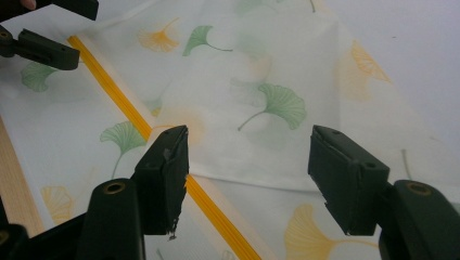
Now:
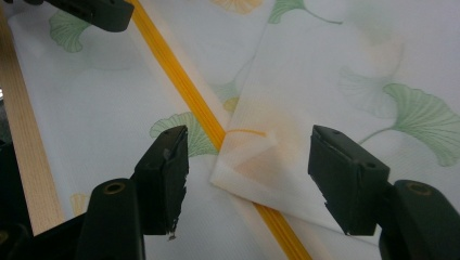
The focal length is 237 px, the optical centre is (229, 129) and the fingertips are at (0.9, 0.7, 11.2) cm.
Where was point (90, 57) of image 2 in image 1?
[54, 94]
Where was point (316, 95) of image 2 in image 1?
[214, 98]
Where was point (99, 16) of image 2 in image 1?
[54, 60]
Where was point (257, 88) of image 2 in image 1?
[175, 98]
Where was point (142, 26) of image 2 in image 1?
[92, 67]
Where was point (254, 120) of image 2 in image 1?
[172, 119]
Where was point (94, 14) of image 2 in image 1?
[51, 59]
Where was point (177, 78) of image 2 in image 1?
[119, 100]
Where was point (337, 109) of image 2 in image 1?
[229, 105]
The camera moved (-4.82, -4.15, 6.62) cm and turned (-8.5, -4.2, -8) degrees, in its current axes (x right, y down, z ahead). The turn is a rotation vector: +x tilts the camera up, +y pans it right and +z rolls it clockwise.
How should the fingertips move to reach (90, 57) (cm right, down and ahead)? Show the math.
Same point in image 1: (54, 94)
Lens distortion: small
Without the rotation = (54, 94) rotated by (8.5, 4.2, 8) degrees = (82, 37)
Shift in y = 37 − 57 = -20 px
Pixels from centre = 37 − 129 = -92 px
Depth = (focal length × move down − pixels from centre × move ahead) / shift = (237 × (-4.15) − (-92) × 6.62) / (-20) = (-983.55 − (-609.04)) / (-20) = -374.51 / (-20) = 18.7 cm
Right of the camera ≈ -11.1 cm
Down from the camera ≈ -5.8 cm
Offset = (right, down, depth) − fingertips = (-11.1, -5.8, 18.7) − (0.9, 0.7, 11.2) = (-12.0, -6.5, 7.5) cm
If I closed now, would that point be between the fingertips? no
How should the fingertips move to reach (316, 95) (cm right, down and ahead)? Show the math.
Same point in image 1: (214, 98)
Lens distortion: small
Without the rotation = (214, 98) rotated by (8.5, 4.2, 8) degrees = (238, 61)
Shift in x = 238 − 316 = -78 px
Pixels from centre = 238 − 229 = 9 px
Depth = (focal length × move right − pixels from centre × move ahead) / shift = (237 × (-4.82) − 9 × 6.62) / (-78) = (-1142.34 − 59.58) / (-78) = -1201.92 / (-78) = 15.4 cm
Right of the camera = (x − centre x) × depth / focal length = (316 − 229) × 15.4 / 237 = 5.7 cm
Down from the camera = (y − centre y) × depth / focal length = (95 − 129) × 15.4 / 237 = -2.2 cm
Offset = (right, down, depth) − fingertips = (5.7, -2.2, 15.4) − (0.9, 0.7, 11.2) = (4.8, -2.9, 4.2) cm
If I closed now, would that point be between the fingertips? no
